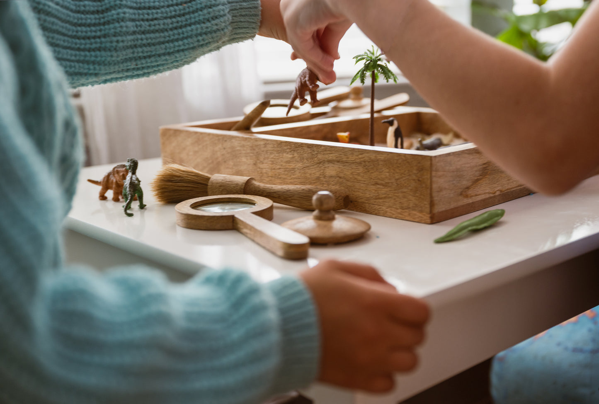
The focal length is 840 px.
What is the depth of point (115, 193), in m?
0.87
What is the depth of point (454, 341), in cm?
62.6
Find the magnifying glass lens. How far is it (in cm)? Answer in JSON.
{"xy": [224, 206], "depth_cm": 78.6}
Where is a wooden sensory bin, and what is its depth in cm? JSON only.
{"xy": [349, 164], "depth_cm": 78.9}
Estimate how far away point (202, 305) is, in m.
0.52
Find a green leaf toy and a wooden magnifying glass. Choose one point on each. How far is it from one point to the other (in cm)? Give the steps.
Green leaf toy: pixel (472, 224), depth ≈ 70.8 cm
Wooden magnifying glass: pixel (243, 221), depth ≈ 72.4 cm
Difference across the image ≈ 19.5 cm
Depth difference = 72.4 − 70.8 = 1.6 cm
Total distance = √(difference across the image² + depth difference²) = √(19.5² + 1.6²) = 19.6 cm
